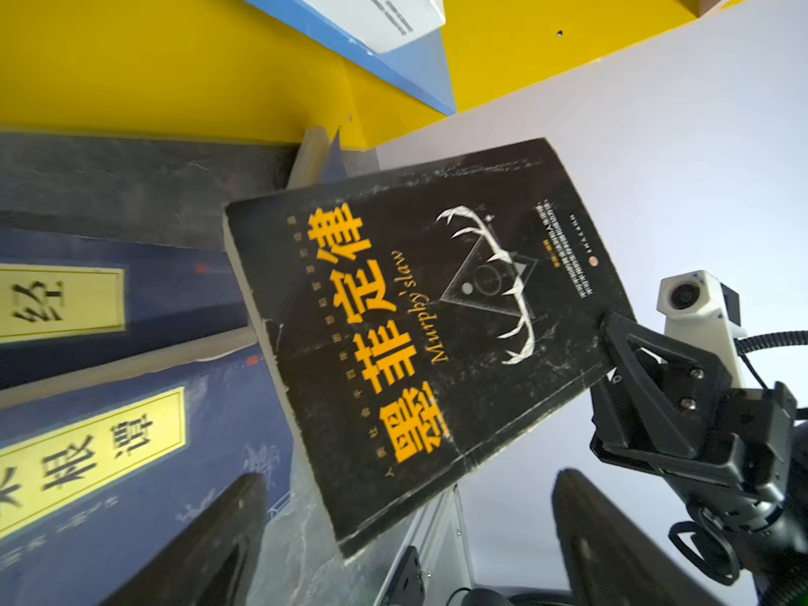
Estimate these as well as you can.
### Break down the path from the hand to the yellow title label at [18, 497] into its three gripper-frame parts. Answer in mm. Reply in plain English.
The fingertips need to go 137 mm to the left, 27 mm down and 19 mm forward.

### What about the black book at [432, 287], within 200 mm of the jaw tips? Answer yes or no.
Yes

